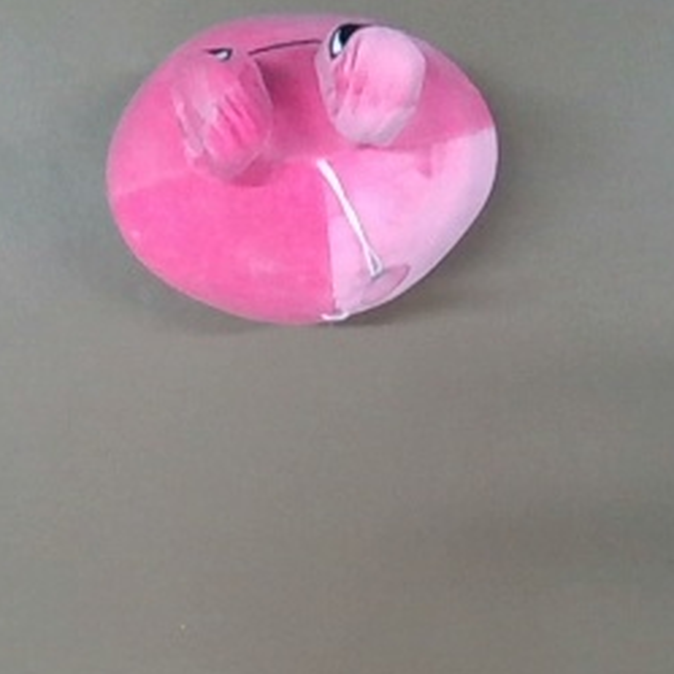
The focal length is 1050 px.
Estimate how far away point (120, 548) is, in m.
0.630
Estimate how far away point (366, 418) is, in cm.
61.0
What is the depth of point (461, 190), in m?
0.498
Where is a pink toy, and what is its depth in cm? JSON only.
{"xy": [301, 166], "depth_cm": 45.7}
